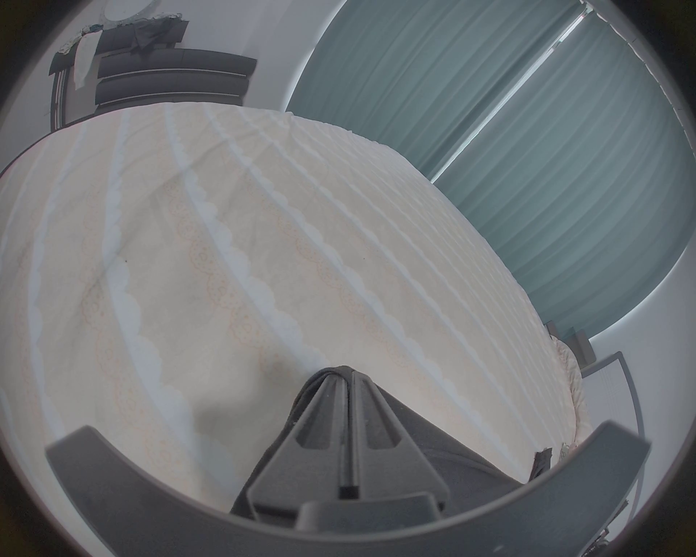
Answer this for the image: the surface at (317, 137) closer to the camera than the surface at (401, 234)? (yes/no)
No
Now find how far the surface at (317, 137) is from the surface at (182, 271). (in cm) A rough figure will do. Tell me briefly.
Measured in 3D, the distance from the surface at (182, 271) to the surface at (317, 137) is 43 centimetres.
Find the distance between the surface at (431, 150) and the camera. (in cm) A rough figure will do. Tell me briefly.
Looking through the camera, the surface at (431, 150) is about 103 centimetres away.
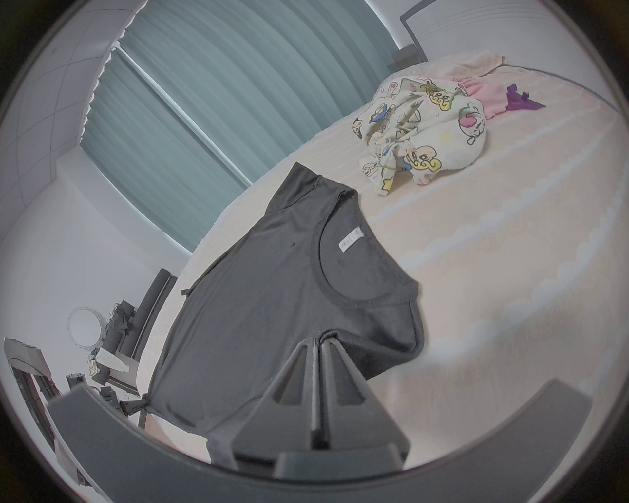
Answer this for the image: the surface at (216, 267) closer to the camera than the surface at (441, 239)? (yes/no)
No
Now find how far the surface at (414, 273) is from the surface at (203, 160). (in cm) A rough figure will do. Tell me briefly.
Measured in 3D, the distance from the surface at (203, 160) to the surface at (414, 273) is 194 centimetres.
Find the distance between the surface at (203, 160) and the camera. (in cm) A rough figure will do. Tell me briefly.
Looking through the camera, the surface at (203, 160) is about 137 centimetres away.
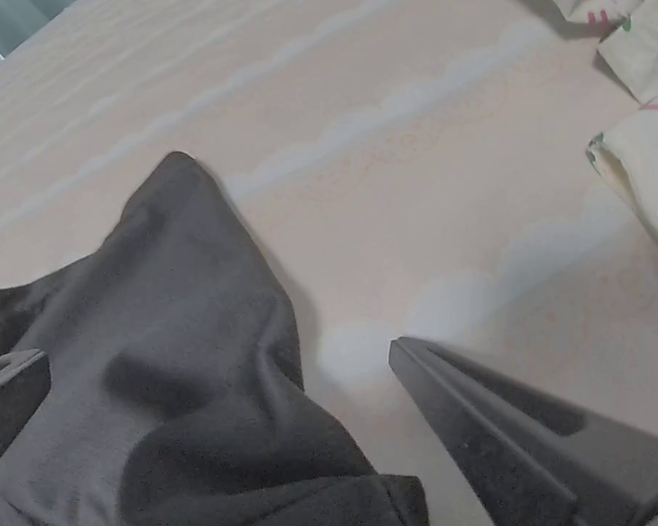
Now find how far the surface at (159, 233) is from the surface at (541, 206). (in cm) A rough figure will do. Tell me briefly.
Measured in 3D, the distance from the surface at (541, 206) to the surface at (159, 233) is 12 centimetres.
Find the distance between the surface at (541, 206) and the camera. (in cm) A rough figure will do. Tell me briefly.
Looking through the camera, the surface at (541, 206) is about 11 centimetres away.
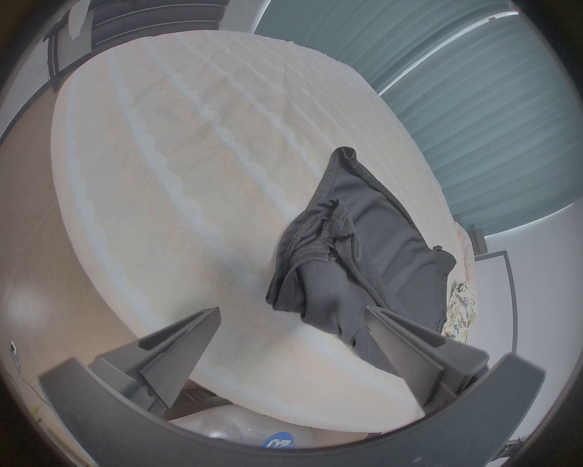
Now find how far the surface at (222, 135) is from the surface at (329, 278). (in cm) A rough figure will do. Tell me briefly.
Measured in 3D, the distance from the surface at (329, 278) to the surface at (222, 135) is 18 centimetres.
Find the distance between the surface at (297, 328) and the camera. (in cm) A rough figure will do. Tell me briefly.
Looking through the camera, the surface at (297, 328) is about 13 centimetres away.
